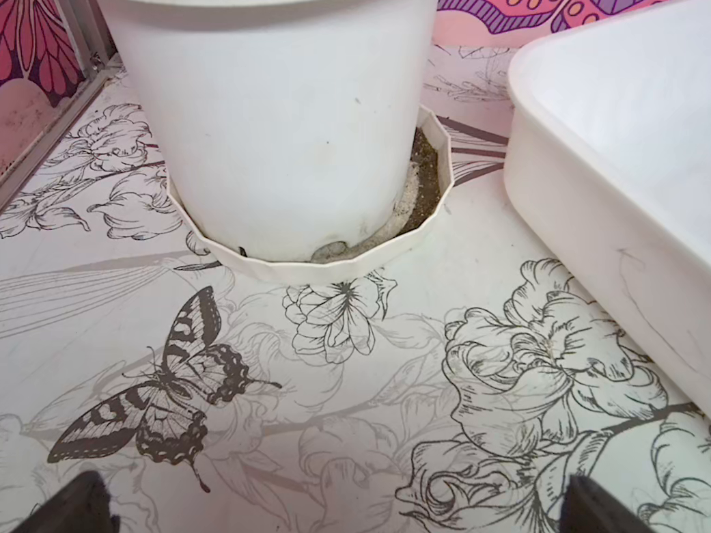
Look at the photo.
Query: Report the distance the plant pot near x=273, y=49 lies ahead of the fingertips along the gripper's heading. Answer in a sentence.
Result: The plant pot near x=273, y=49 is 89 millimetres ahead.
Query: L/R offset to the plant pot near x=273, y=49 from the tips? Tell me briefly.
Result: Close to 19 millimetres left.
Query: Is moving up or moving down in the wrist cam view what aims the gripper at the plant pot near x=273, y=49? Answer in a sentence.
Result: Go up.
